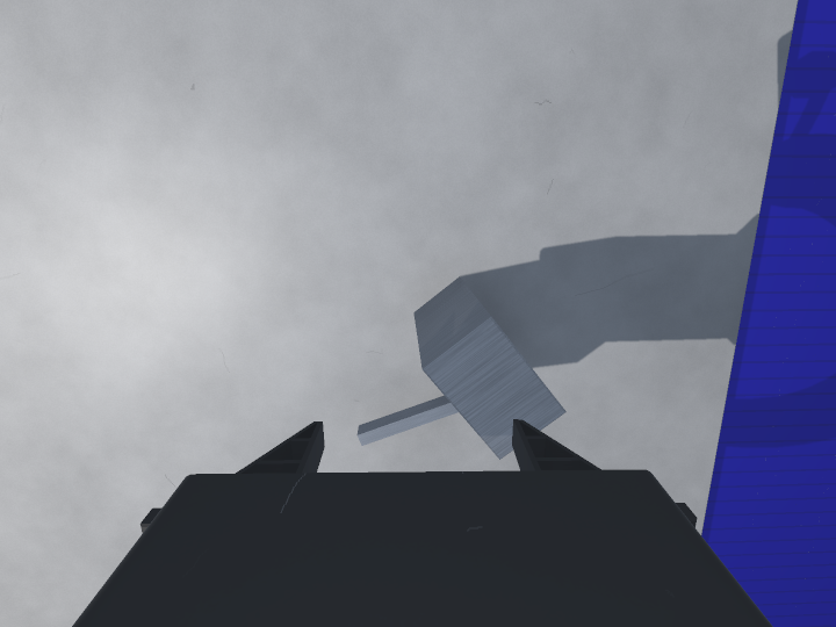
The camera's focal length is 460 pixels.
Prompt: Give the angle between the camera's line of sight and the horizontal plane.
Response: 76°.

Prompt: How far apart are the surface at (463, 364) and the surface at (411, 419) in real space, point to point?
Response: 11.2 centimetres.

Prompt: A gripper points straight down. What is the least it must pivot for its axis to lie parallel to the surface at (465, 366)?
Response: 90°.

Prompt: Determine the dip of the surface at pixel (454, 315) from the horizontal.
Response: 90°.

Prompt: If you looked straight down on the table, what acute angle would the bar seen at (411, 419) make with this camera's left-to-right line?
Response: 20°.

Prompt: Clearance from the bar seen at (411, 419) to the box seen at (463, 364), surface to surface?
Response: 0.8 centimetres.

